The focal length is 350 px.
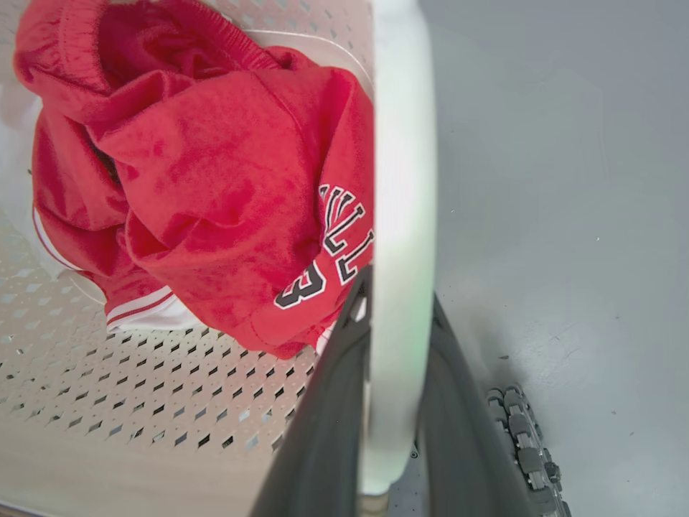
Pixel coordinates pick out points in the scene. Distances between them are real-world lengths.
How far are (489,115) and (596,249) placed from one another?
0.203 metres

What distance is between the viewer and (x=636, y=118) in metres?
0.350

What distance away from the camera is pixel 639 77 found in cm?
34.4

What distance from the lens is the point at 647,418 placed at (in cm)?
38.8

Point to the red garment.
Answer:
[215, 180]

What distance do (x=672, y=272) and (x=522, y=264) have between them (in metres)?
0.168

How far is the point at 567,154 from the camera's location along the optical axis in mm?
379

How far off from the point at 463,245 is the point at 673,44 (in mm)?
318

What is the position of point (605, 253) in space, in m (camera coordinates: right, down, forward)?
(0.306, -0.005, 0.379)

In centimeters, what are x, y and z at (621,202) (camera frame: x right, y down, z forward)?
(31.6, -6.5, 36.6)

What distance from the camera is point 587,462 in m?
0.420

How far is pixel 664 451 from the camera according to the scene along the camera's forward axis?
1.269 feet

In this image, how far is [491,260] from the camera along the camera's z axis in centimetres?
42.1

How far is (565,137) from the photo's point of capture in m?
0.378

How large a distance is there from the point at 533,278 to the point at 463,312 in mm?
96
